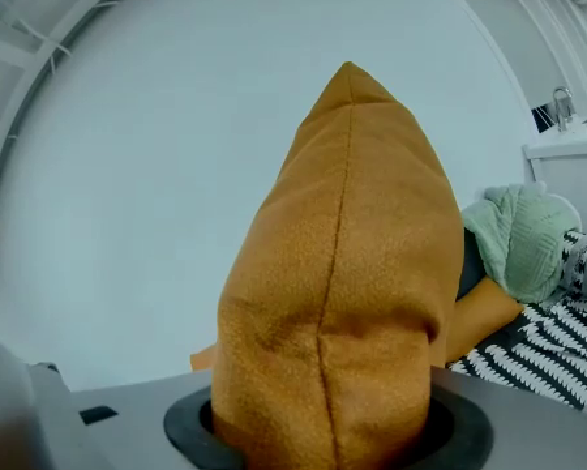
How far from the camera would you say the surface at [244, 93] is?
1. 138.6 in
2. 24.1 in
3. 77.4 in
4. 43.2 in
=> 2
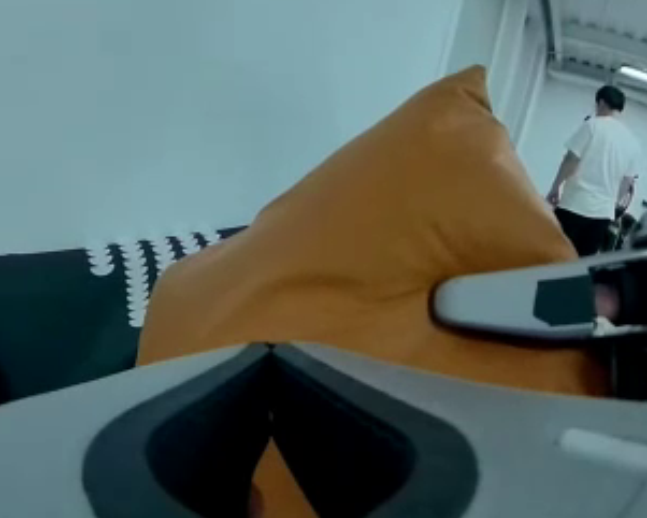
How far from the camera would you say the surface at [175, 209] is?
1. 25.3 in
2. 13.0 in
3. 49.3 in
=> 1
